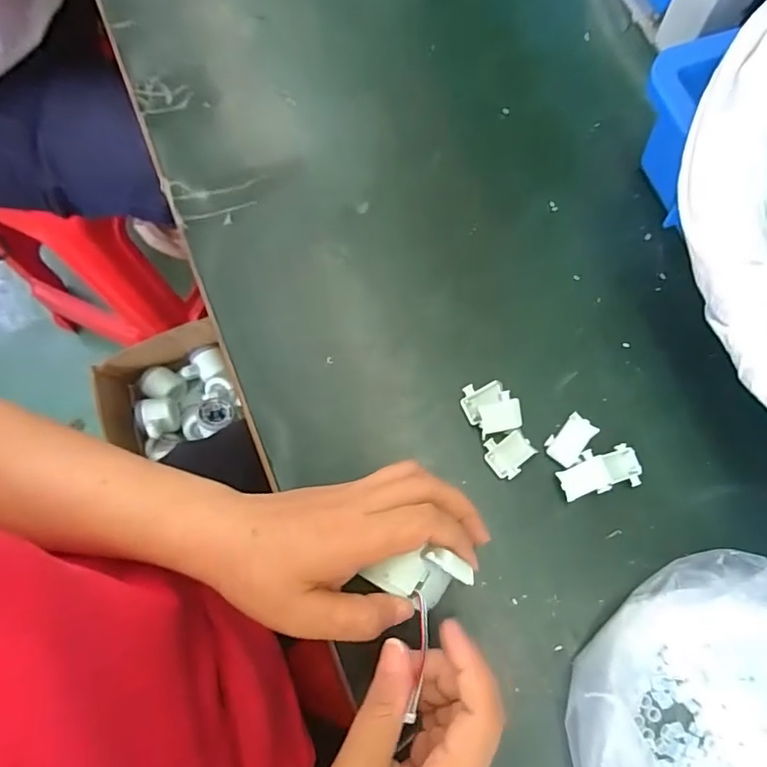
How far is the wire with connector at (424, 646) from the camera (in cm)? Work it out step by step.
Edges: (421, 592), (412, 725)
Physical span ≈ 6.9 cm
Span in pixels = √((421 − 412)² + (725 − 592)²) = 133 px
Focal length ≈ 530 px
Depth = focal length × physical span ÷ span in pixels = 530 × 6.9 ÷ 133 = 27.5 cm
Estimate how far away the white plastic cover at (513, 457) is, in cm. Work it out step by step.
Edges: (491, 470), (528, 439)
Physical span ≈ 3.2 cm
Span in pixels = √((528 − 491)² + (470 − 439)²) = 48 px
Depth = focal length × physical span ÷ span in pixels = 530 × 3.2 ÷ 48 = 35.3 cm
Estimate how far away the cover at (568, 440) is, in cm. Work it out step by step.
Edges: (587, 419), (555, 461)
Physical span ≈ 3.6 cm
Span in pixels = √((587 − 555)² + (461 − 419)²) = 53 px
Depth = focal length × physical span ÷ span in pixels = 530 × 3.6 ÷ 53 = 36.0 cm
